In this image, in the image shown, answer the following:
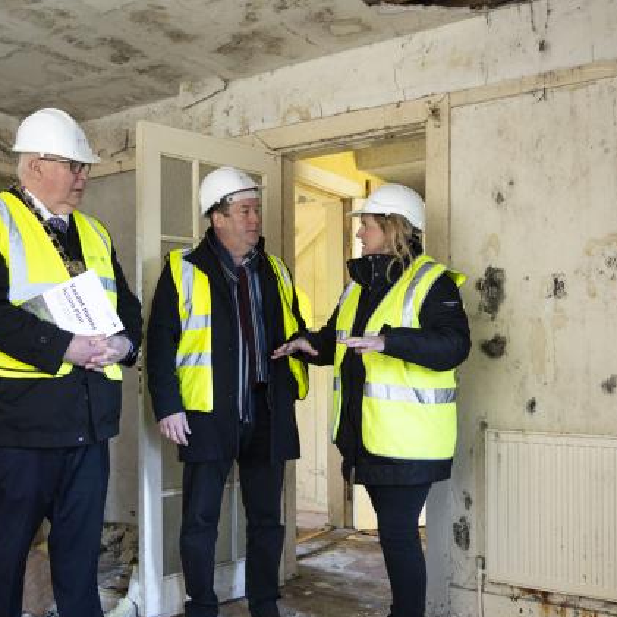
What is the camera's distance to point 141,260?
291 centimetres

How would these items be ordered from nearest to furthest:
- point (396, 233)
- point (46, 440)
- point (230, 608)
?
1. point (46, 440)
2. point (396, 233)
3. point (230, 608)

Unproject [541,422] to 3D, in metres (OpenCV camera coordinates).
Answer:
(0.85, 0.42, 2.80)

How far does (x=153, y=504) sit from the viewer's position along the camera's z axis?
9.57 ft

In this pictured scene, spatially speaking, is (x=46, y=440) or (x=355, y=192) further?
(x=355, y=192)

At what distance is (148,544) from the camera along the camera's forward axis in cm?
289

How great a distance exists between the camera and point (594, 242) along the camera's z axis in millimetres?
2731

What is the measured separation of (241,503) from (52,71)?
2.16 metres

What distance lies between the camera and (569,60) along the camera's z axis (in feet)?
9.23

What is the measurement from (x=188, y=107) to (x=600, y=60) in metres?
1.94

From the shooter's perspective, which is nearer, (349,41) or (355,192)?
(349,41)

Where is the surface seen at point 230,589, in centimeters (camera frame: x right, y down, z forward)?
(-33, 119, 316)

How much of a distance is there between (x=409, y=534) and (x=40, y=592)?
1.56 m

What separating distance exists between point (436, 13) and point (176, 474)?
6.75ft

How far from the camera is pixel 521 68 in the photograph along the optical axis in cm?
291

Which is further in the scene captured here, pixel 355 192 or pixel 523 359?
pixel 355 192

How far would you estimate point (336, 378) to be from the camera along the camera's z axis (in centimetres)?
262

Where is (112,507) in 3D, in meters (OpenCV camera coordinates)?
(-1.08, 1.10, 4.13)

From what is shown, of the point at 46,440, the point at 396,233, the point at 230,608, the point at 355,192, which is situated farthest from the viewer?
the point at 355,192

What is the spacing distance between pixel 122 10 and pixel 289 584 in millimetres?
2510

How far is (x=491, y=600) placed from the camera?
2.85 metres

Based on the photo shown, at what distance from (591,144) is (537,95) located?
0.27m

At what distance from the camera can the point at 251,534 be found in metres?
2.80
